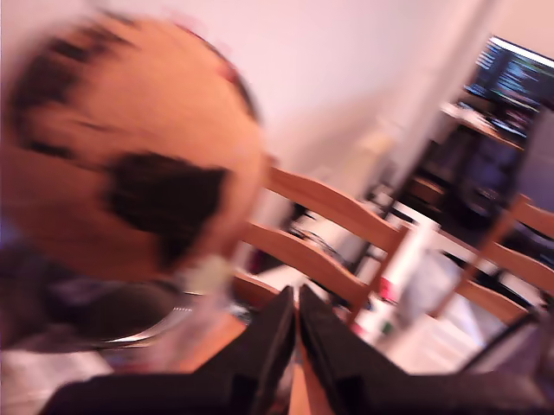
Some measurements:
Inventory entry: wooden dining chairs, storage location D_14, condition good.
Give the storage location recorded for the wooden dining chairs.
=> The recorded storage location is D_14.
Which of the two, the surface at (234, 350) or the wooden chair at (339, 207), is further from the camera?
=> The wooden chair at (339, 207)
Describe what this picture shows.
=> A tilted, partly blurred view of a cluttered room shows a round brown object with black patches close to the camera, dark gripper fingers at the bottom, and wooden chairs and a lit screen behind.
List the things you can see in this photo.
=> There is a large brown ball-like object with black patches, wooden chairs, dark gripper fingers, a pale wall and a lit screen.
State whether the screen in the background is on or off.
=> It is on.
